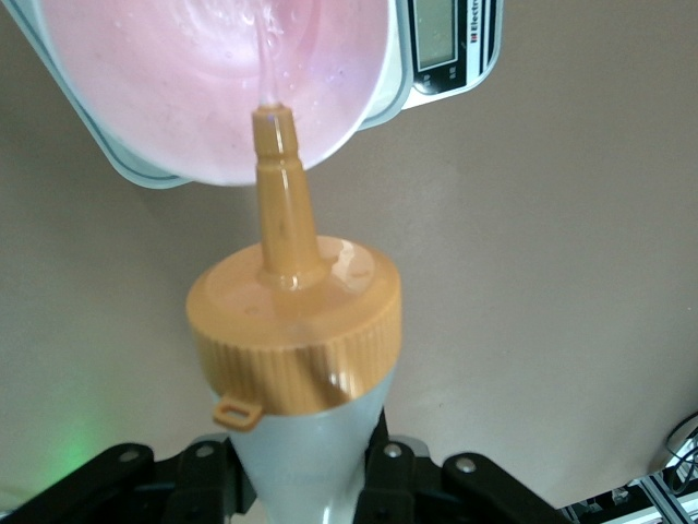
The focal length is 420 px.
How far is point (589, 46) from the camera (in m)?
0.250
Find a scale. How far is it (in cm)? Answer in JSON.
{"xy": [444, 43], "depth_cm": 20.8}
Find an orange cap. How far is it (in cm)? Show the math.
Location: (295, 317)
Opposite edges: (258, 161), (322, 409)
Size in the image = sqrt((322 - 258)^2 + (409 - 161)^2) = 256 px
Actual size ≈ 4.9 cm
Distance = focal length * actual size / size in the image = 420 * 4.9 / 256 = 8.0 cm
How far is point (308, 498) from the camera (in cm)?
10.0
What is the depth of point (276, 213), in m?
0.081
